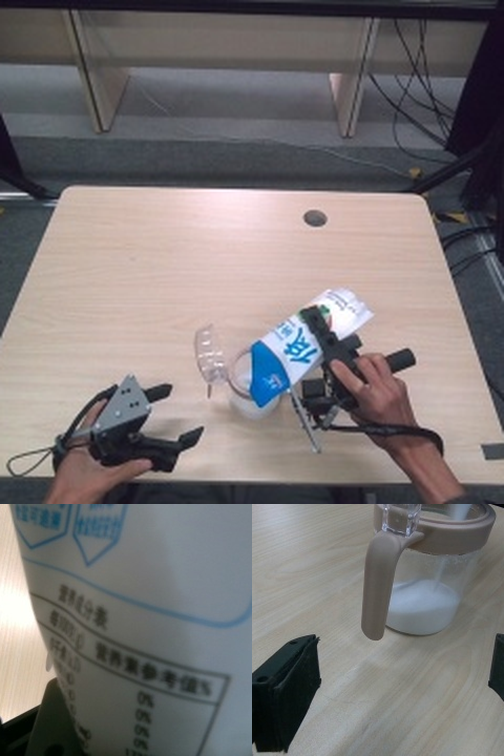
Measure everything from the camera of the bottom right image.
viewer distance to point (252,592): 22.0 centimeters
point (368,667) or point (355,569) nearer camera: point (368,667)
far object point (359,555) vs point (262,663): point (359,555)
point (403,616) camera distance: 18.1 centimeters
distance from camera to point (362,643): 18.6 centimeters
